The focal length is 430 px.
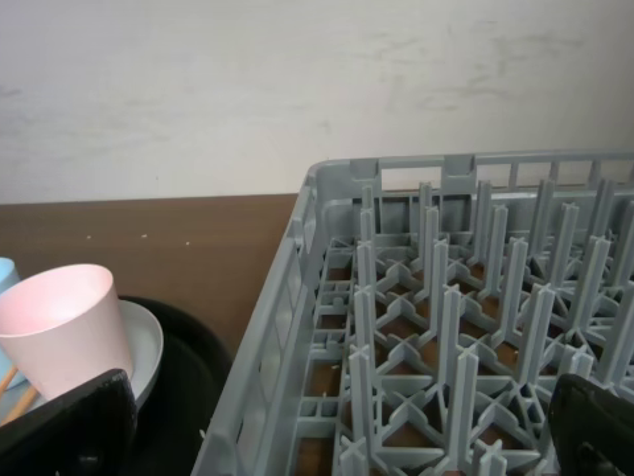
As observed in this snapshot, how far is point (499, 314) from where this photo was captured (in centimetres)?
32.1

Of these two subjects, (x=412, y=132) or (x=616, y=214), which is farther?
(x=412, y=132)

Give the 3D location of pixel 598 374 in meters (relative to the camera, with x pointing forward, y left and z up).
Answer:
(0.271, -0.185, -0.090)

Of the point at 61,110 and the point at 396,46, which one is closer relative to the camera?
the point at 396,46

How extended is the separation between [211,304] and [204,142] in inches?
11.57

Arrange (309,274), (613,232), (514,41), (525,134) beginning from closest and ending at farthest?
(309,274), (613,232), (514,41), (525,134)

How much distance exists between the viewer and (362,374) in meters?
0.224

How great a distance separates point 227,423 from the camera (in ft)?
0.597

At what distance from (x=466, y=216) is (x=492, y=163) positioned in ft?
0.196

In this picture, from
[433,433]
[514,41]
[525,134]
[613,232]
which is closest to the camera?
[433,433]

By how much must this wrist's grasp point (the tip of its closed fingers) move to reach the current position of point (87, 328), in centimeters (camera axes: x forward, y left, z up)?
(17.3, 14.4, -2.1)

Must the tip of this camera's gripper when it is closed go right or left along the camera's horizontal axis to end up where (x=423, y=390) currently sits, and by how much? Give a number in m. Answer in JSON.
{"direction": "right", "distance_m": 0.068}

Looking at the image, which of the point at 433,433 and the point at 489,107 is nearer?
the point at 433,433

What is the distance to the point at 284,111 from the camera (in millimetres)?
588

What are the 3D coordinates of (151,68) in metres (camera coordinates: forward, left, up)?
(0.585, 0.223, 0.229)

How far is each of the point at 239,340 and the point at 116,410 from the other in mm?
289

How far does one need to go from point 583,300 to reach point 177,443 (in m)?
0.302

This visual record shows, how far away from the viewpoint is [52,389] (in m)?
0.277

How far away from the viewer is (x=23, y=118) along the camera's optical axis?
0.650 m

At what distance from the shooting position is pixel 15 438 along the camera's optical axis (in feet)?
0.215

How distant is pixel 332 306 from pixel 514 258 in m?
0.159

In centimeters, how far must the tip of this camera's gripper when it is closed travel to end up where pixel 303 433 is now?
20.3

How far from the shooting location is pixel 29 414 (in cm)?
7.2

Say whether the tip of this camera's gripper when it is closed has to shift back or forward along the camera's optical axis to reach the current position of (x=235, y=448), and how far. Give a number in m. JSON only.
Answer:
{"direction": "forward", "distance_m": 0.090}

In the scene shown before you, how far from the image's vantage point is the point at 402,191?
0.452 metres

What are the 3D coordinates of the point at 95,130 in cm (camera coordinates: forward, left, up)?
(64.3, 32.5, 15.9)

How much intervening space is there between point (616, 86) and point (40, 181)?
841mm
